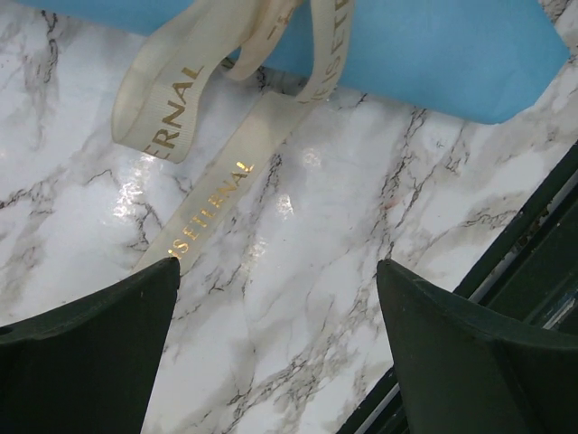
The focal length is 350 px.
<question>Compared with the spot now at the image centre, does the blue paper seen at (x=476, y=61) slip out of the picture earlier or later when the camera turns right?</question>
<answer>Later</answer>
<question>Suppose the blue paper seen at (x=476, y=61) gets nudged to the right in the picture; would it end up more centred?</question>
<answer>No</answer>
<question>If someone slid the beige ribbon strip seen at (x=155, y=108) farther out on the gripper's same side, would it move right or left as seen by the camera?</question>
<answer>Left</answer>
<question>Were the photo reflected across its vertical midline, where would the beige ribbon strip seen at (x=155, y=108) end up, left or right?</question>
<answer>Right</answer>
